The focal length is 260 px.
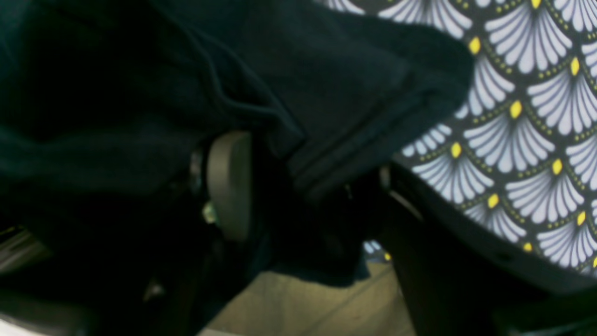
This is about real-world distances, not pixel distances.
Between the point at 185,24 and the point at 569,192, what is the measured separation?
0.566 feet

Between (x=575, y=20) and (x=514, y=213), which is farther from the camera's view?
(x=514, y=213)

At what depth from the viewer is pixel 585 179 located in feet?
0.350

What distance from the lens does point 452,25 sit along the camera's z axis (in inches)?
3.79

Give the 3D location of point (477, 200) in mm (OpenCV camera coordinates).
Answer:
(82, 15, 117)

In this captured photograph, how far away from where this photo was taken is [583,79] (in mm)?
95

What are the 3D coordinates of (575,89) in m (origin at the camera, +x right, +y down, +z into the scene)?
(0.106, -0.030, 0.096)

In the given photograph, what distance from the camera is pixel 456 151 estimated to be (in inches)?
4.41

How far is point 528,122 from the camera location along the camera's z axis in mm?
103

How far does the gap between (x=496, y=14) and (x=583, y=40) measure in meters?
0.033

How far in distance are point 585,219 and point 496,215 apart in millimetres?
37

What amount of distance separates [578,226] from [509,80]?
0.252ft

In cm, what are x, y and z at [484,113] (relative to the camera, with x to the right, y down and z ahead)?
(7.7, -2.3, 10.5)

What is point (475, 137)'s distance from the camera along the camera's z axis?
10.9cm

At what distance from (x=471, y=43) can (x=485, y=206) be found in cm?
7.2

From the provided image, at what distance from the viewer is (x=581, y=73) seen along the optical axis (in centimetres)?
9.4

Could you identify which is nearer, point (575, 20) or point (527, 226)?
point (575, 20)

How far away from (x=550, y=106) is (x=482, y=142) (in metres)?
0.027

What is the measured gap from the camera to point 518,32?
0.093 metres

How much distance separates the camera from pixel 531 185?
0.366 feet
